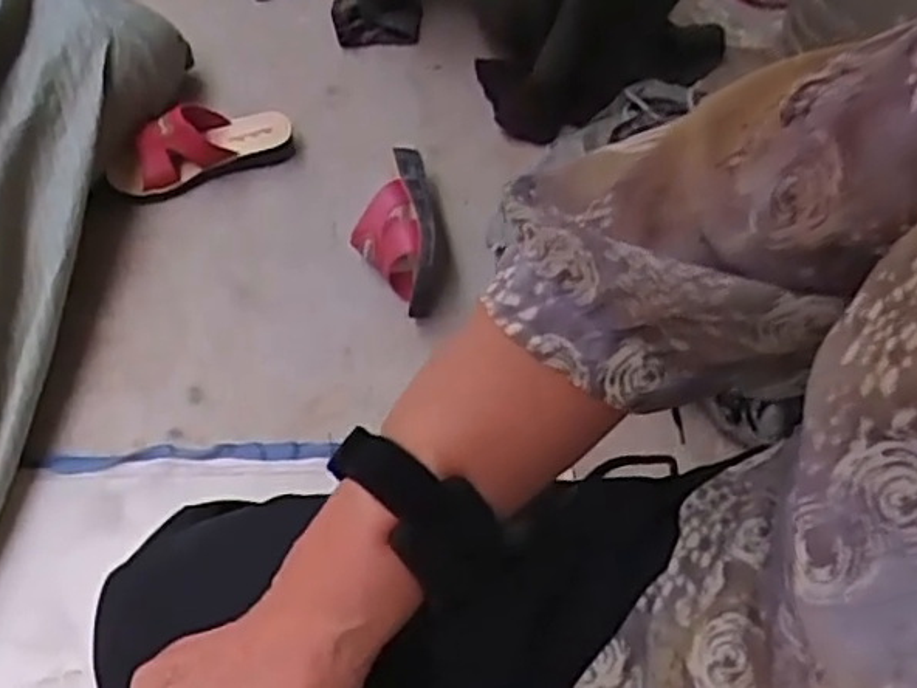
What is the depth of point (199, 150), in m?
1.131
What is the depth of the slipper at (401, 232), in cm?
108.1
